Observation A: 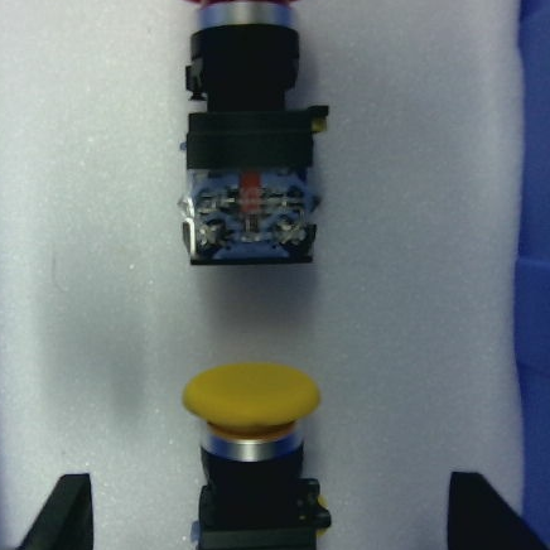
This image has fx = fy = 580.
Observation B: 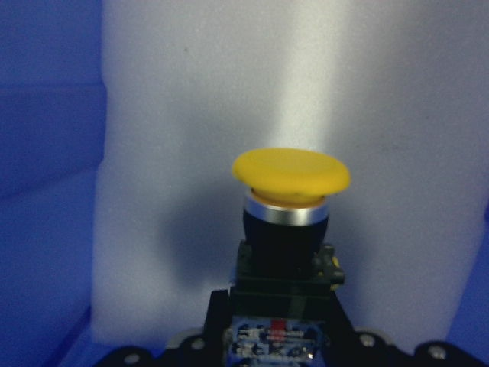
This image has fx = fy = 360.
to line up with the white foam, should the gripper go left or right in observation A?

Left

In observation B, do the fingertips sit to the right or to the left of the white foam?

Left

